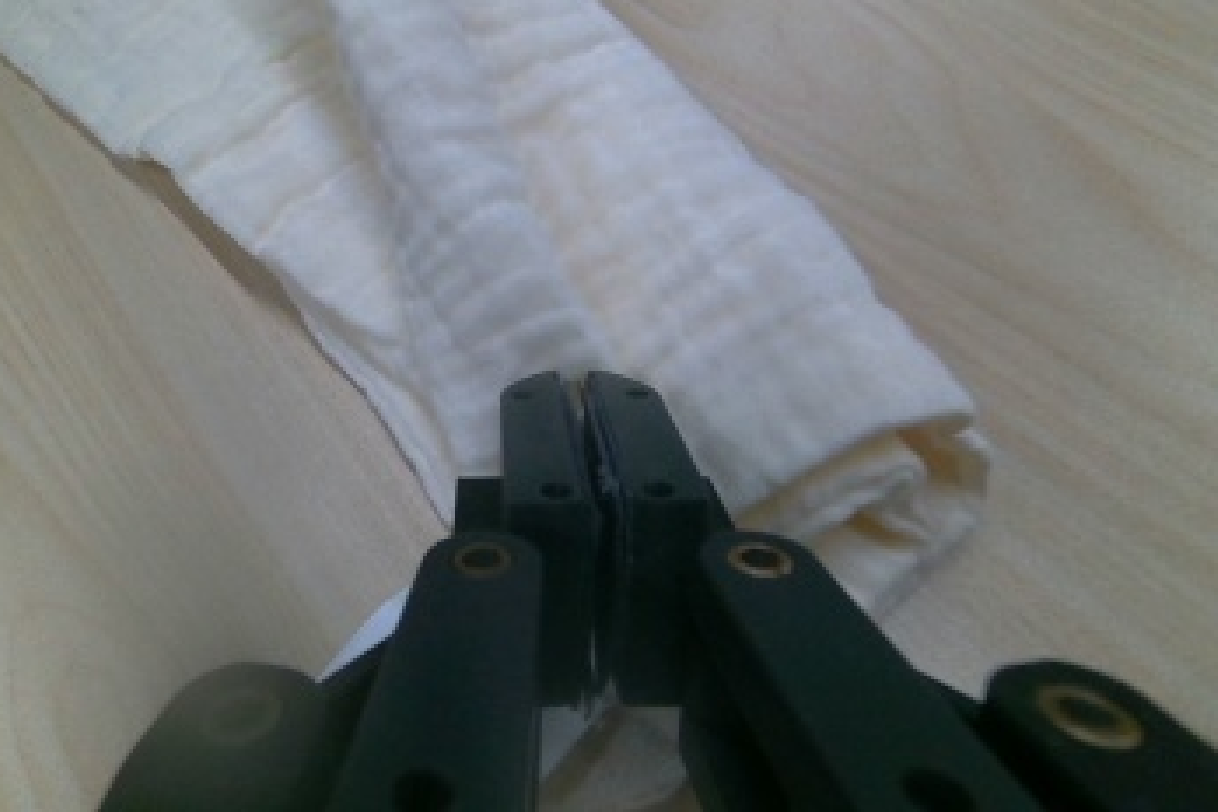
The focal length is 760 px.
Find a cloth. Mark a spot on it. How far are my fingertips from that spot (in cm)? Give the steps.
Where the fingertips would meet: at (565, 450), depth ≈ 11.2 cm
Cloth: at (442, 274), depth ≈ 11.6 cm
Ahead = object depth − fingertip depth = 11.6 − 11.2 = 0.4 cm
Right of the fingertips ≈ -1.8 cm
Down from the fingertips ≈ -2.6 cm
Straight-line distance = √(ahead² + right² + down²) = √(0.4² + (-1.8)² + (-2.6)²) = 3.2 cm
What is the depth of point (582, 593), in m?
0.076
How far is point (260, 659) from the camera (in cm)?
11.1
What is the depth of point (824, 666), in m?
0.056
